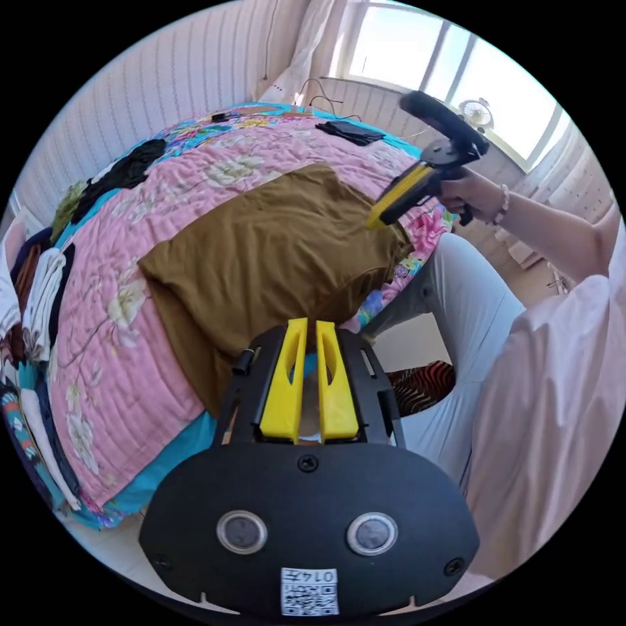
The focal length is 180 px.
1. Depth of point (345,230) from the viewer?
approximately 29.8cm
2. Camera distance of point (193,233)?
approximately 26.1cm
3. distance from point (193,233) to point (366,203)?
approximately 34.0cm
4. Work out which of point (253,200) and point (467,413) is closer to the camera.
point (467,413)
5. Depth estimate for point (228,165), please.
approximately 36.5cm
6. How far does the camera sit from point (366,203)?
approximately 33.1cm
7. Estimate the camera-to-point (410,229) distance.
approximately 36.9cm
